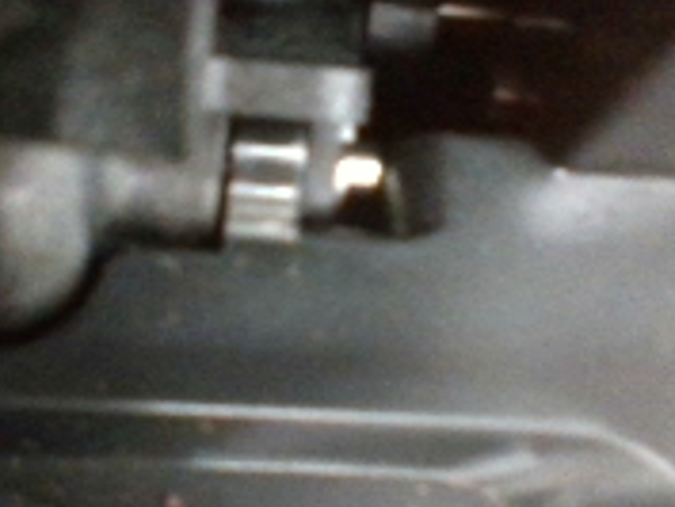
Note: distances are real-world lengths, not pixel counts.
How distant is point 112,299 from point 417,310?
19 millimetres

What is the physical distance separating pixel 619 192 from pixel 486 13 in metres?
0.016

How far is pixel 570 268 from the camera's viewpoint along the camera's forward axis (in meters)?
0.077

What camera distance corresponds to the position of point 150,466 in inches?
3.00

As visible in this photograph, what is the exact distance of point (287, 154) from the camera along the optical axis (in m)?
0.073

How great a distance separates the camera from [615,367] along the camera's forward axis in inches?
2.99

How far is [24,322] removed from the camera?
6.8cm

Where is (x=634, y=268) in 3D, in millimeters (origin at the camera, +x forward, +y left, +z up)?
(78, -20, -1)

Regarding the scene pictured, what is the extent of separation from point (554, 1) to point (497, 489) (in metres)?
0.033

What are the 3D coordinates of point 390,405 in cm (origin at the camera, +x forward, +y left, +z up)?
(7.2, -0.3, -0.9)

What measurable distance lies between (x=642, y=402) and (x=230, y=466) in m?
0.027

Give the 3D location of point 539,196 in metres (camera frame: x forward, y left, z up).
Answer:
(0.078, -0.013, 0.004)

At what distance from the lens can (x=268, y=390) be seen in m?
0.071

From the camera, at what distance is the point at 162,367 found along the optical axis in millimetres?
70

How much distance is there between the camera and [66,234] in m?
0.068

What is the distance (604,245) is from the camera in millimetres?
78
